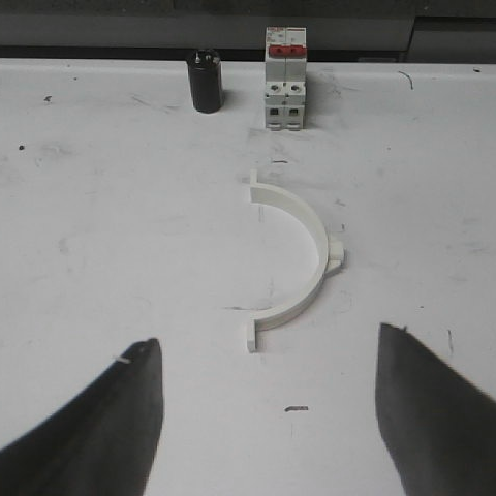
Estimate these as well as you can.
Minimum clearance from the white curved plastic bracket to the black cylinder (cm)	9.8 cm
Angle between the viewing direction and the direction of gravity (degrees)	32 deg
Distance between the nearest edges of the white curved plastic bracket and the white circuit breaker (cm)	6.9 cm
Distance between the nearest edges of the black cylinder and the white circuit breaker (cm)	4.1 cm
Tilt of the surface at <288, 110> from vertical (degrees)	3 deg
